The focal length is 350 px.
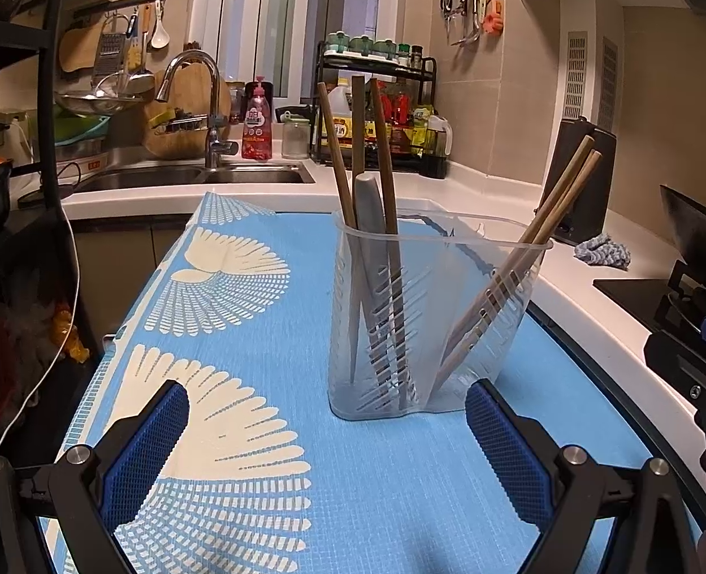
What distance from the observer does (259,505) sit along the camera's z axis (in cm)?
18.1

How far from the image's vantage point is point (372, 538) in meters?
0.171

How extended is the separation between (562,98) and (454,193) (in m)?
0.463

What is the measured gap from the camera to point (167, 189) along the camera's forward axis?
646 millimetres

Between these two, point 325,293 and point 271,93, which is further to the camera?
point 271,93

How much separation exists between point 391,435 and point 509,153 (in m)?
0.853

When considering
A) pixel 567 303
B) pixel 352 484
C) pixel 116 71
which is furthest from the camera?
pixel 116 71

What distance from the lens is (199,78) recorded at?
870mm

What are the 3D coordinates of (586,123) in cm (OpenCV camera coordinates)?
(42.2, -28.7, 46.6)

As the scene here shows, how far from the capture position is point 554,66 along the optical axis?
728mm

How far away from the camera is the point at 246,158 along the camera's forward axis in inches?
41.31

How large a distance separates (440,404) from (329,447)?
0.319ft

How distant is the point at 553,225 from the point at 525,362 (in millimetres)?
190

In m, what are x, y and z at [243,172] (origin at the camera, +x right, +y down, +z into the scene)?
(-0.327, -0.347, 0.977)

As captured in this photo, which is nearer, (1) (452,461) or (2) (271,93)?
(1) (452,461)

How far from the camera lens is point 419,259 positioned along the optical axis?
0.655 ft

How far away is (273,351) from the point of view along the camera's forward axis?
1.037 feet

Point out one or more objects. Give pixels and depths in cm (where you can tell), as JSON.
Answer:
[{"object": "clear plastic utensil holder", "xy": [433, 323]}, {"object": "blue mat", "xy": [237, 480], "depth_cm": 19.3}, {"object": "tap", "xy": [214, 134], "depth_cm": 93.4}]
